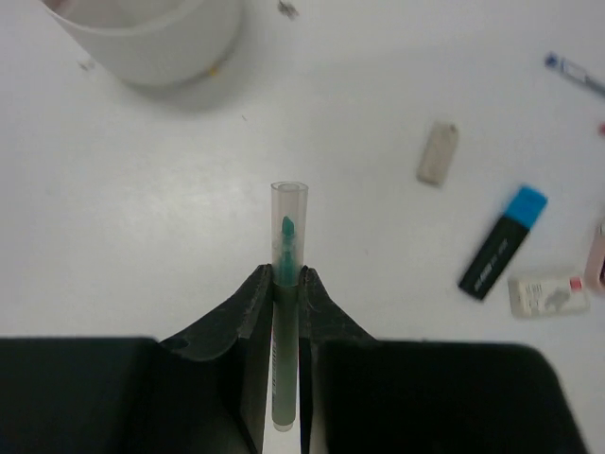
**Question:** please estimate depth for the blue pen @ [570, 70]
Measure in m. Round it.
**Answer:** approx. 0.33 meters

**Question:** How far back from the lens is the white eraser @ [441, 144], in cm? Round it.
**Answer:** approx. 31 centimeters

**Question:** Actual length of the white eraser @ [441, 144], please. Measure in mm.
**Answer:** approx. 53 millimeters

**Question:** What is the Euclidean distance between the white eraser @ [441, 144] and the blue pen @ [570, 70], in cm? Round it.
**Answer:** approx. 14 centimeters

